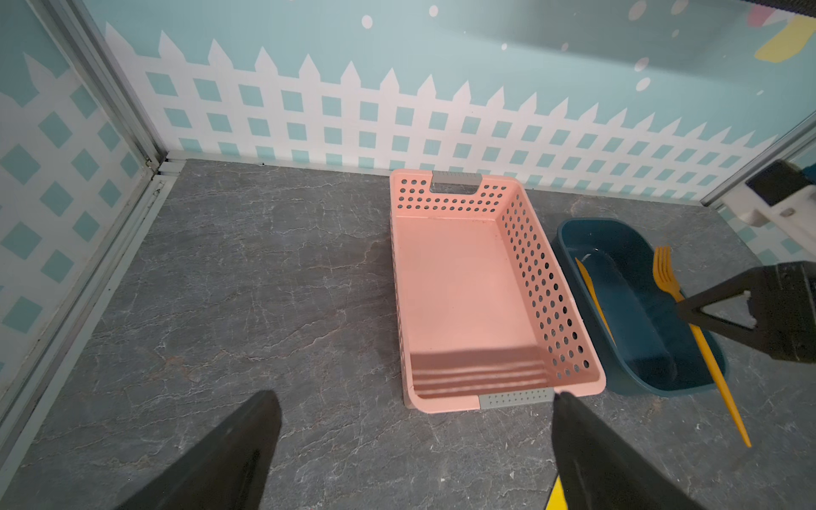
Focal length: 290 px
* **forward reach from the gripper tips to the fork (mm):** 213
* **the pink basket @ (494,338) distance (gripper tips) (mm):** 316
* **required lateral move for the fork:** right
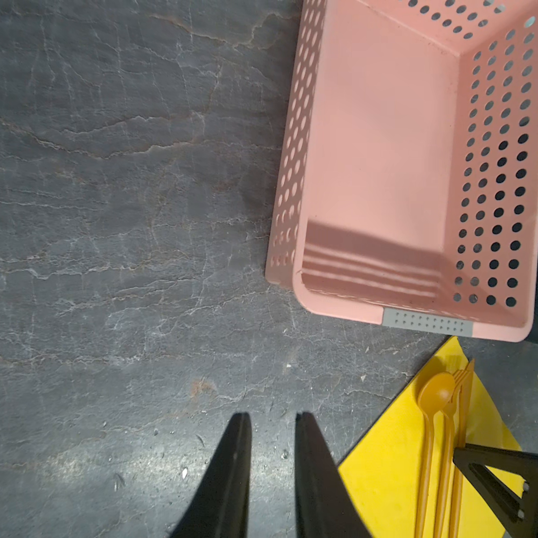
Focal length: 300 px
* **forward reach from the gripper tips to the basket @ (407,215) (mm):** 226
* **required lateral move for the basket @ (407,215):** right
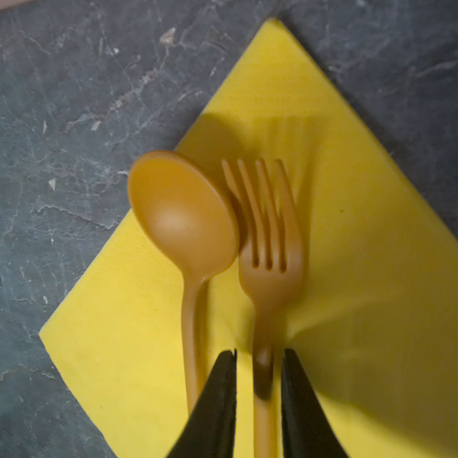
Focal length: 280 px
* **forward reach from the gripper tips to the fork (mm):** 11
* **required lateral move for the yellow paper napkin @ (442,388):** right
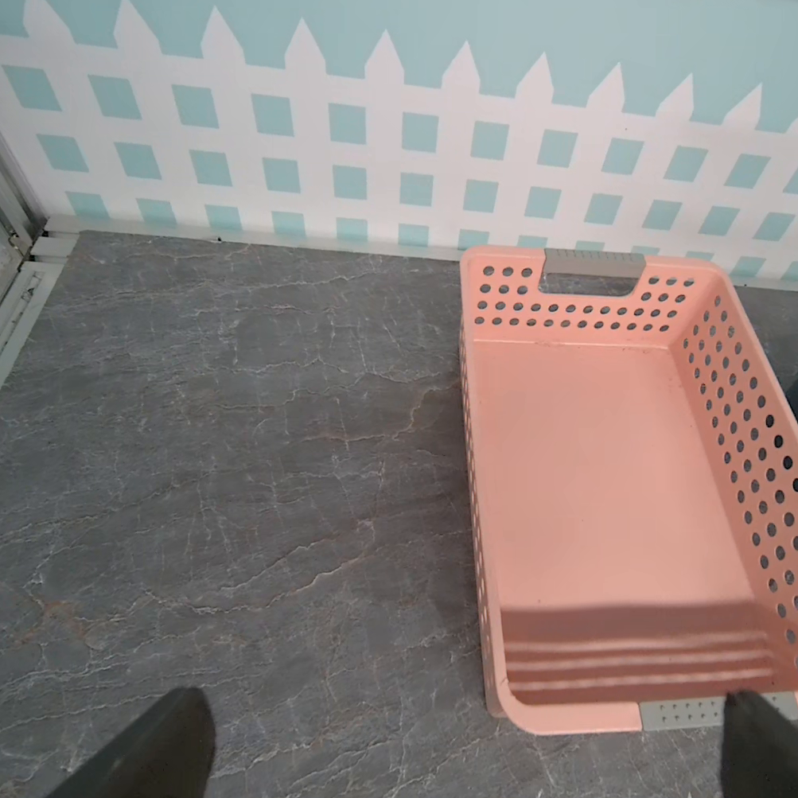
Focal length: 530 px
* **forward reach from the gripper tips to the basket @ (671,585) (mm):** 213
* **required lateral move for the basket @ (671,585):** right
